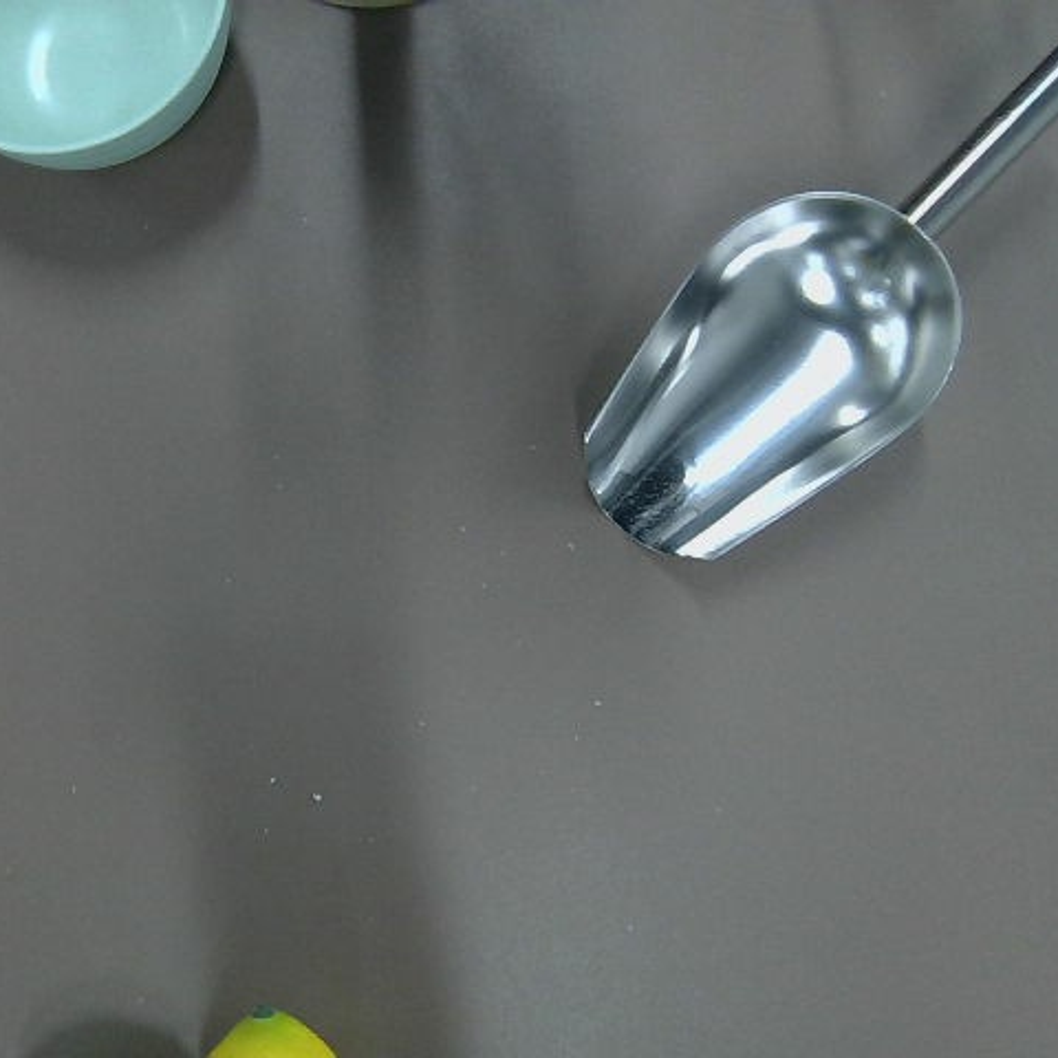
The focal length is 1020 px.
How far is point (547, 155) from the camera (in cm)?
42.3
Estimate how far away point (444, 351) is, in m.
0.42
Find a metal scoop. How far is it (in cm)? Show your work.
Location: (805, 342)
Edge pixels: (804, 195), (940, 385)
Size in pixels = sqrt((940 - 804)**2 + (385 - 195)**2) = 234 px
Real size ~ 8.6 cm
Depth = focal length * real size / size in pixels = 1020 * 8.6 / 234 = 37.5 cm
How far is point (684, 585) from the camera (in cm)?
40.3
